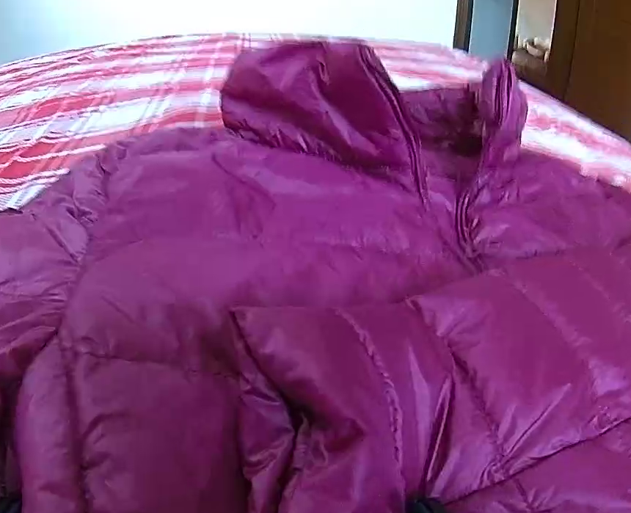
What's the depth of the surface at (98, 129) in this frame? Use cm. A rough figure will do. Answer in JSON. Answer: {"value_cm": 36}
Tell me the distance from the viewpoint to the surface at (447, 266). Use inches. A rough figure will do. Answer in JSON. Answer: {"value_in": 7}
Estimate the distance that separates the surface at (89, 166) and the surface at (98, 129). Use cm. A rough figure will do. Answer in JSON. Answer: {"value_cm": 19}
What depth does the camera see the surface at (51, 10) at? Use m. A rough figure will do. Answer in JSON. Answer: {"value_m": 1.51}
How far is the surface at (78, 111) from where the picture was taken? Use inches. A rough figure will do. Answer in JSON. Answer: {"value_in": 16}
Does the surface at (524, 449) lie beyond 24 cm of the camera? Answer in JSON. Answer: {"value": false}
